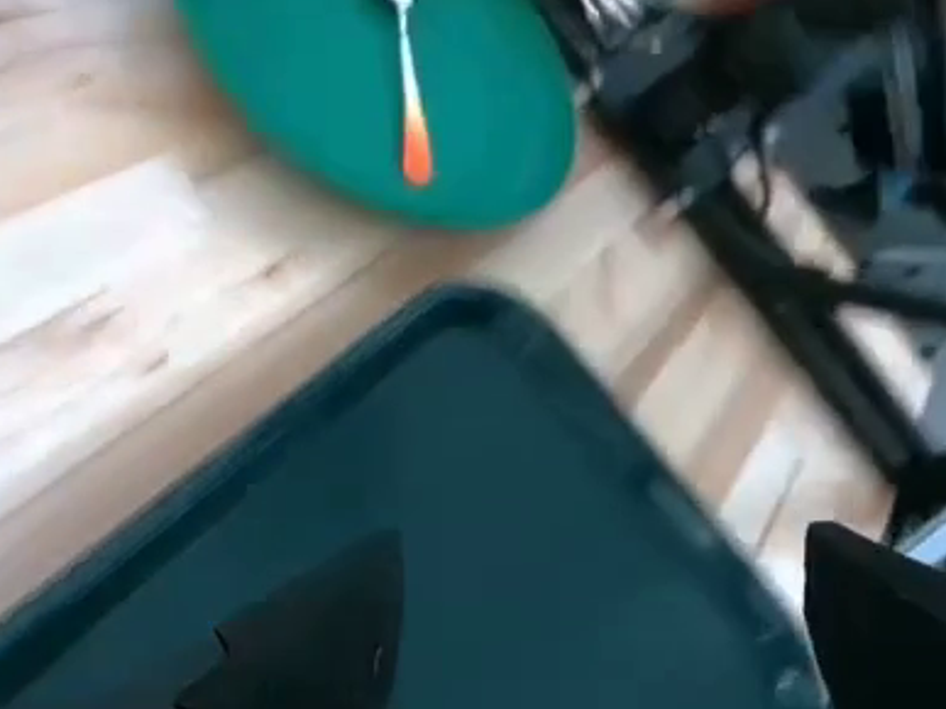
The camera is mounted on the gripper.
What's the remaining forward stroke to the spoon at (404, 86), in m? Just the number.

0.417

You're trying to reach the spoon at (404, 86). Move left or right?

left

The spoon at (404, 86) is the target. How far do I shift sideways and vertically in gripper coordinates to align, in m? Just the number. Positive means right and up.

[-0.086, 0.084]

